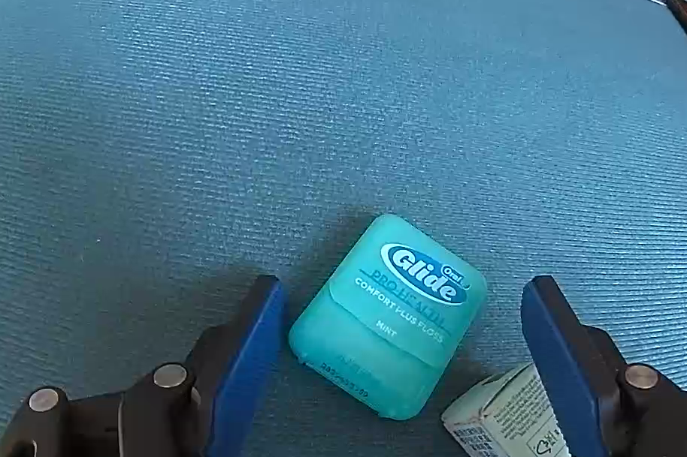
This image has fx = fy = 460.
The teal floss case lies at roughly 119 millimeters from the camera.
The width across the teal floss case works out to 40 millimeters.
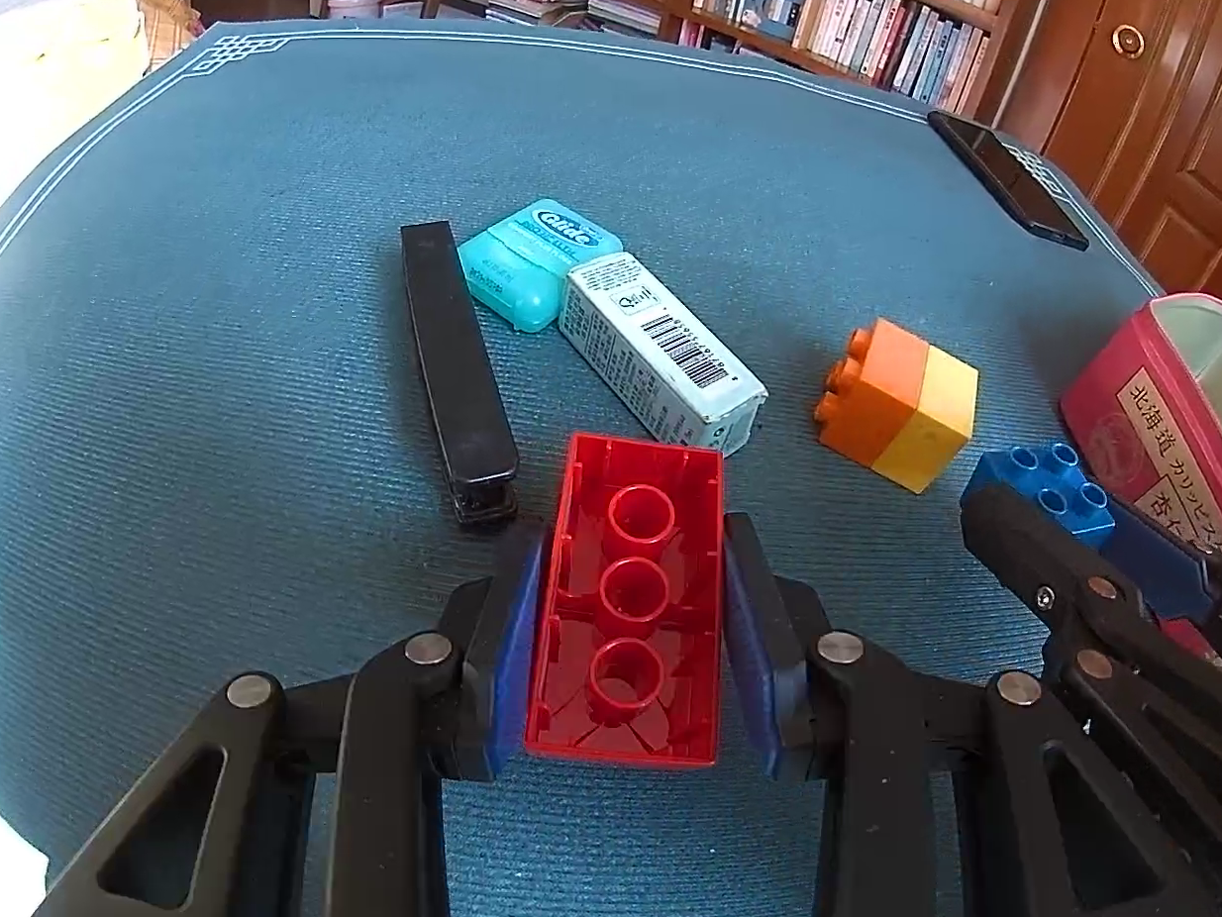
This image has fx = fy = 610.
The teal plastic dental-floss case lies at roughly 185 millimeters from the camera.
